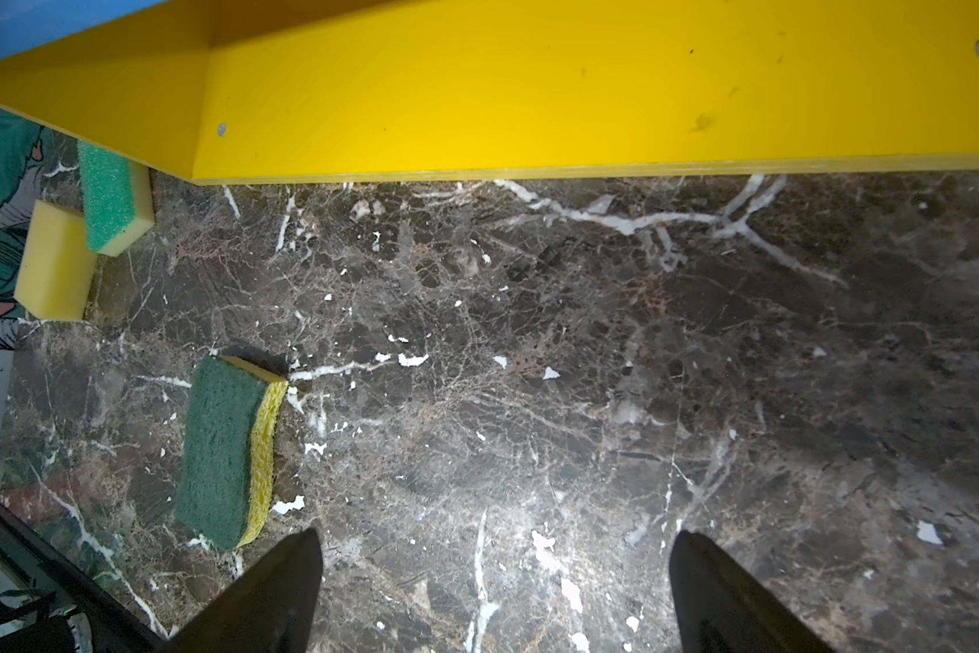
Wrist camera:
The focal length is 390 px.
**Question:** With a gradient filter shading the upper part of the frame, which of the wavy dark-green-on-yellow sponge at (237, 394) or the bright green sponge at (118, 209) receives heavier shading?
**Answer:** the bright green sponge

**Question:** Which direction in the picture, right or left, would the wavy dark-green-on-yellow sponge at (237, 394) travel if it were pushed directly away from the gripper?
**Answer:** left

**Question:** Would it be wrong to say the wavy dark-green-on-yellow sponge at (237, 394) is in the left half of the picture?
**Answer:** no

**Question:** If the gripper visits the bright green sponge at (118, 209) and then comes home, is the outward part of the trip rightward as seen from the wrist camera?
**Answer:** no

